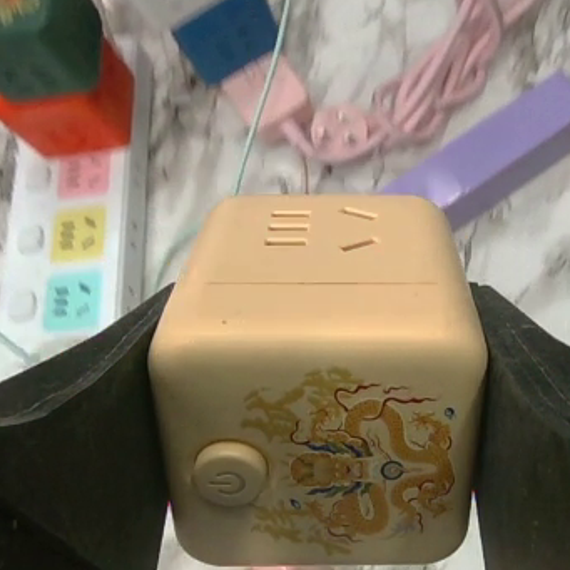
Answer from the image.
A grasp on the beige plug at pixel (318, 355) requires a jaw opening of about 2.1 inches.
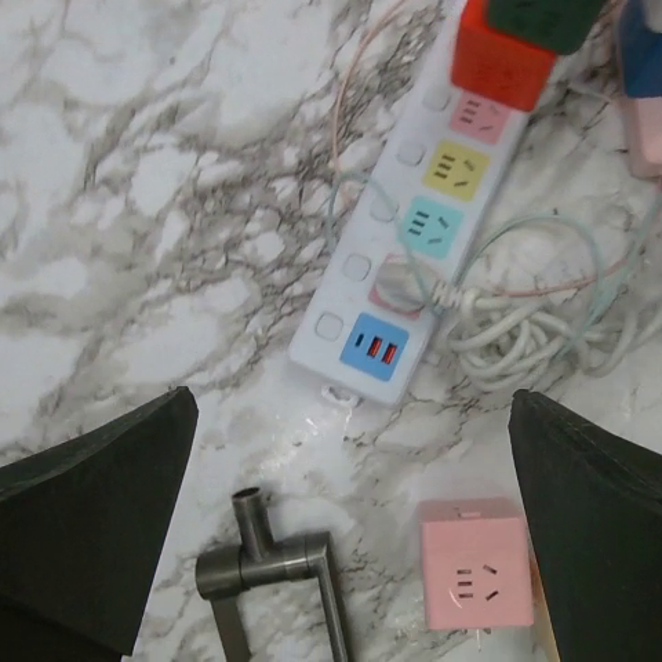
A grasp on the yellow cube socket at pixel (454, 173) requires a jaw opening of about 1.3 inches.
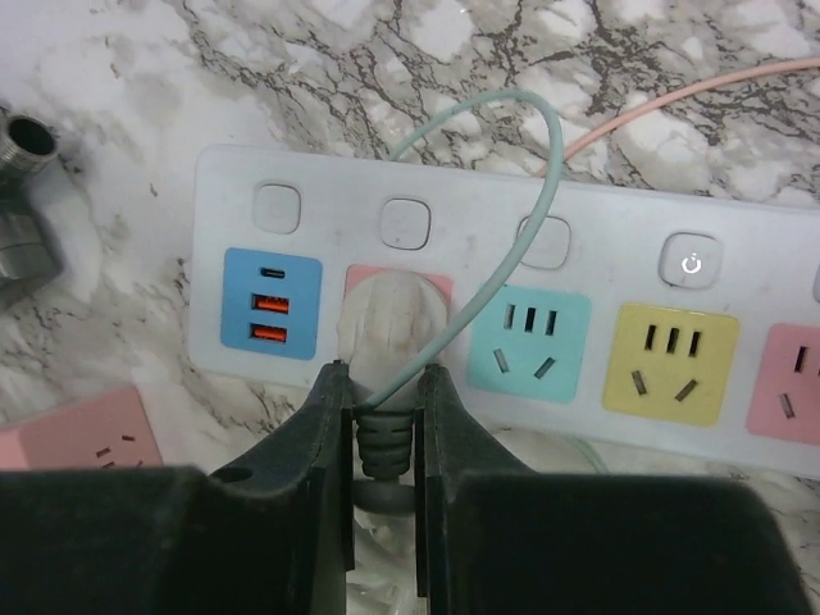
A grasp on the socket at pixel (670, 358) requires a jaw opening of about 1.4 inches.
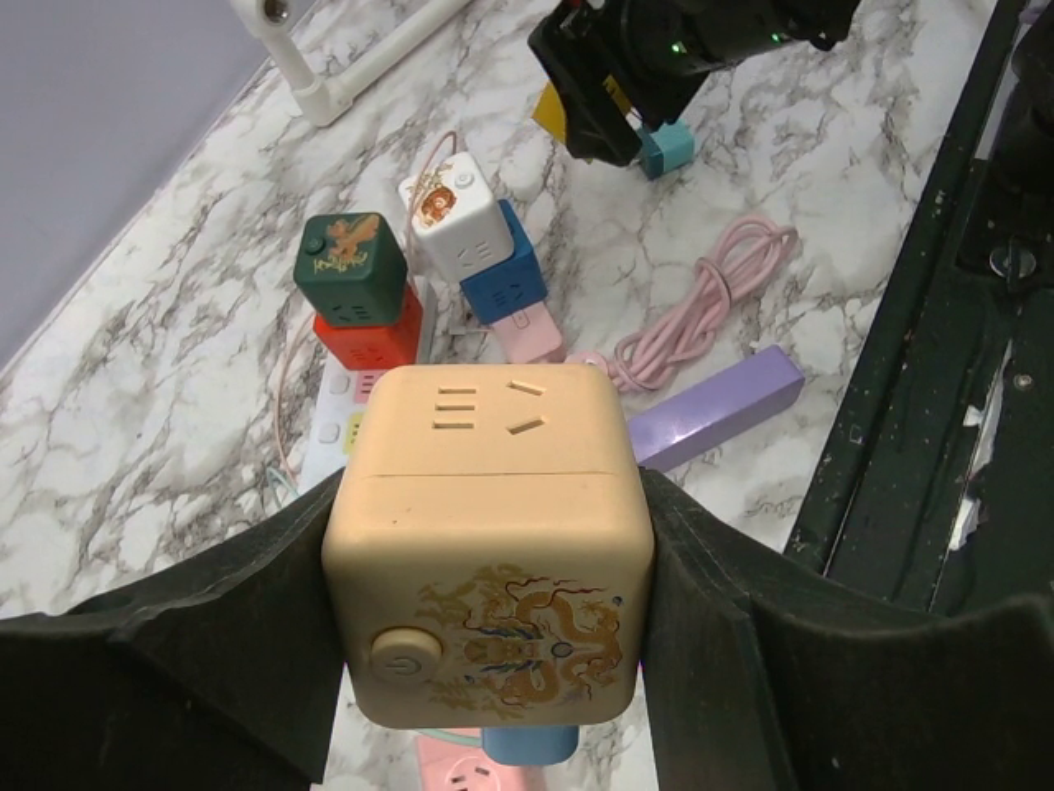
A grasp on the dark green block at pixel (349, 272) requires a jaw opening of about 2.9 inches.
